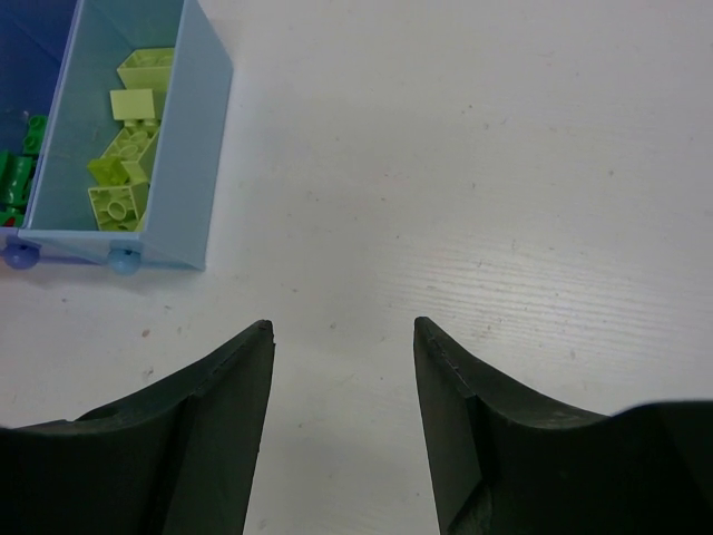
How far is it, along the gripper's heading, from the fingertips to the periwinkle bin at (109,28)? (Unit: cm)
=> 23.8
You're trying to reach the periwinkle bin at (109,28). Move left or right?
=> left
